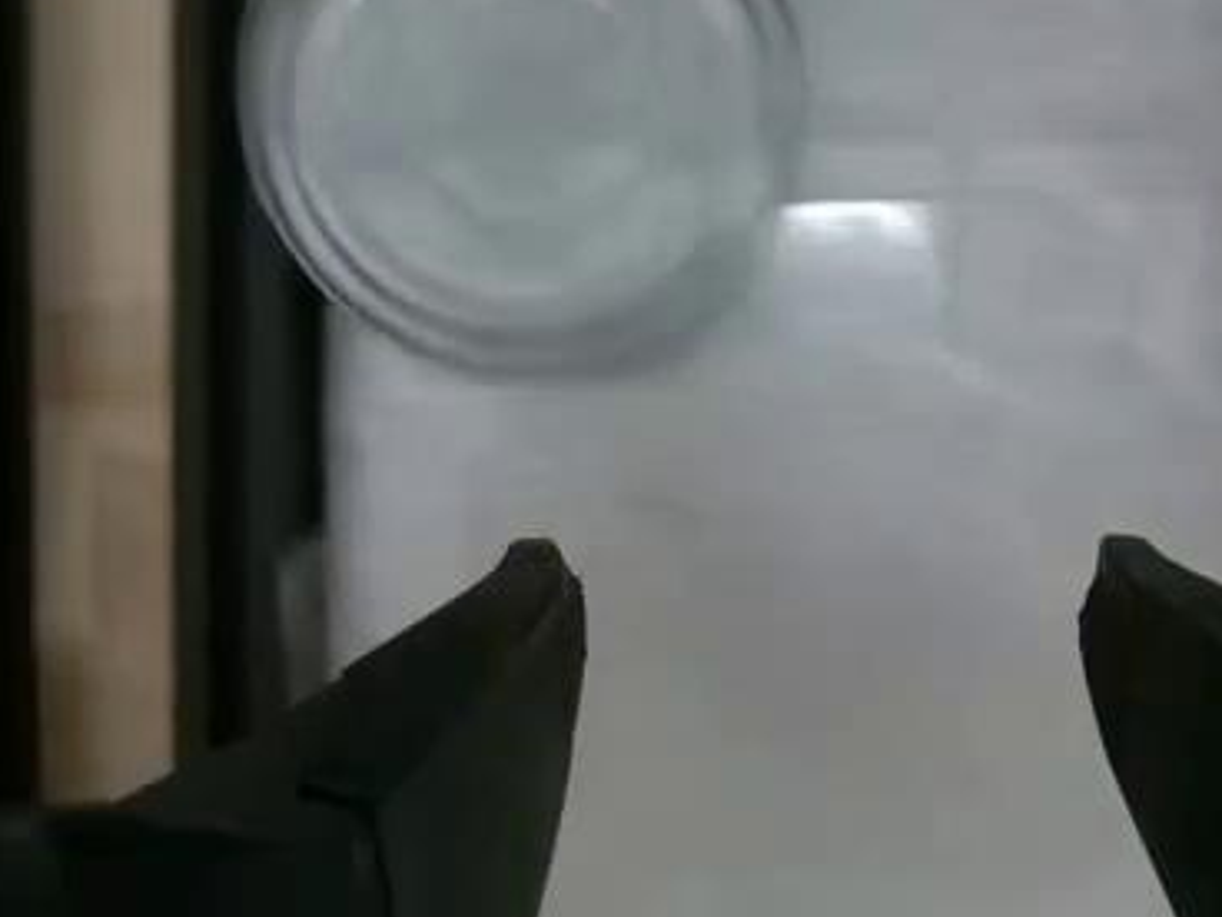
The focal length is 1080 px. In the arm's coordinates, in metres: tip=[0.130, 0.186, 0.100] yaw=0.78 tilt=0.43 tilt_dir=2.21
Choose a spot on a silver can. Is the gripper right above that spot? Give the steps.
Silver can: at (526, 84)
Where the gripper would land: (757, 548)
Error right in the picture ≈ -0.043 m
Error up in the picture ≈ 0.083 m
Picture right, in the arm's axes = (cos(yaw), sin(yaw)) = (cos(0.78), sin(0.78)) = (0.711, 0.703)
Picture up, in the arm's axes = (-sin(yaw), cos(yaw)) = (-0.703, 0.711)
Move = error right × picture right + error up × picture up = -0.043 × (0.711, 0.703) + 0.083 × (-0.703, 0.711) = (-0.089, 0.029) m
Target = tip + move = (0.130, 0.186) + (-0.089, 0.029) = (0.041, 0.215) m
Length of the move = √((-0.089)² + 0.029²) = 0.094 m
Lined up (within 0.02 m)? 0.094 ≥ 0.02, so no
